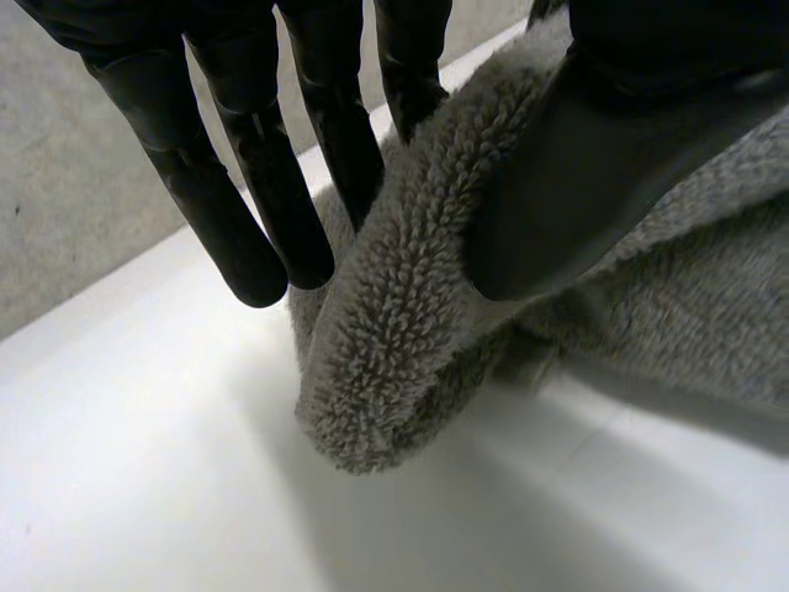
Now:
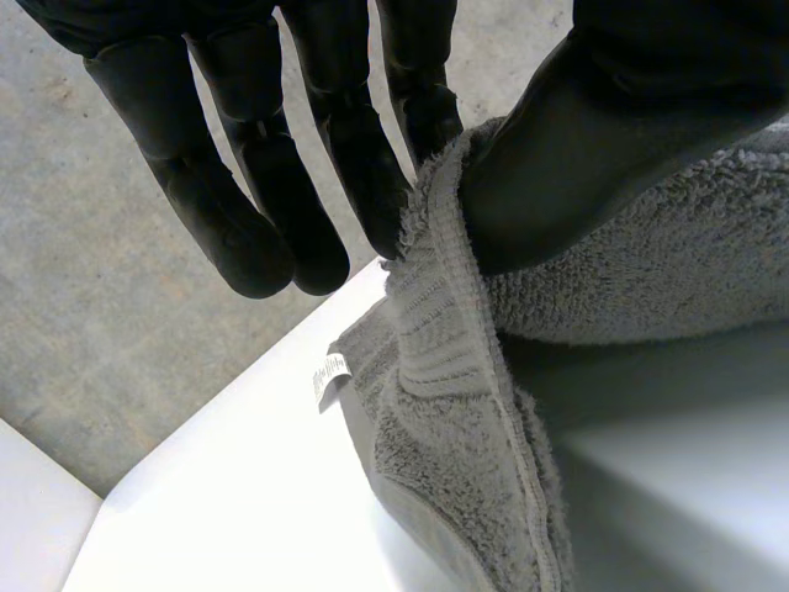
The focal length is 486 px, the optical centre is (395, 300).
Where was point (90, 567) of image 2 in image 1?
out of view
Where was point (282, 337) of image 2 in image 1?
[54, 308]
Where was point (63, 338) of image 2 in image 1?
out of view
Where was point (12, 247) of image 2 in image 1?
out of view
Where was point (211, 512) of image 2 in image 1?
out of view
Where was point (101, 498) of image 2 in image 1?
out of view
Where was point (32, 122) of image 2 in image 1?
out of view
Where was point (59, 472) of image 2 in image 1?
out of view
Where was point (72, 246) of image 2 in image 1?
out of view
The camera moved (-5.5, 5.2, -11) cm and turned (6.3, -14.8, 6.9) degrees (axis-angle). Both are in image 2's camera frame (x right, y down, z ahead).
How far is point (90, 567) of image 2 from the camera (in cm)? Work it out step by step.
Match in image 1: out of view, so can't triangulate
Depth by eye ≈ 48.0 cm
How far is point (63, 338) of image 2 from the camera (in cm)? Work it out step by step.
Match in image 1: out of view, so can't triangulate
Depth by eye ≈ 60.6 cm
